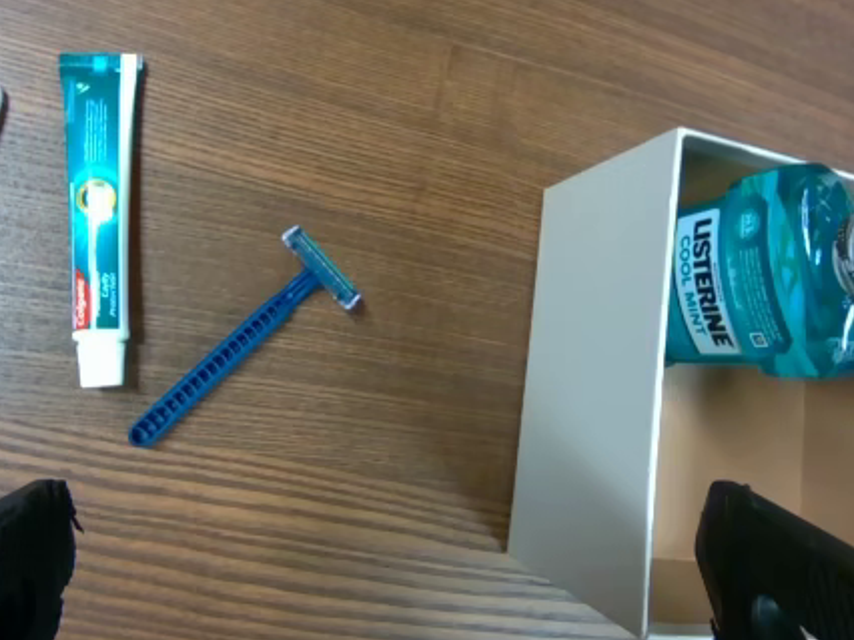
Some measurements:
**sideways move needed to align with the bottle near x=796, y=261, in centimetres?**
Should be 13.7 centimetres to the right.

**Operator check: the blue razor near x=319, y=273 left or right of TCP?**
My answer: left.

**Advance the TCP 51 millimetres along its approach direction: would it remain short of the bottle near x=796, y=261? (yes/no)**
yes

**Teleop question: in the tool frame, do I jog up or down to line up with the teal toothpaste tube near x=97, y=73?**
Shift up.

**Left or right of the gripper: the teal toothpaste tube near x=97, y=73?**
Should be left.

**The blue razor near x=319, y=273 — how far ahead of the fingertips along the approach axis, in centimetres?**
19.1 centimetres from the fingertips.

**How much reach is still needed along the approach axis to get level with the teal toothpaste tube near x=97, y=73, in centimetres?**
Roughly 21.7 centimetres.

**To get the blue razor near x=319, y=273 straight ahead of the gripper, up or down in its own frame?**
The gripper should go down.

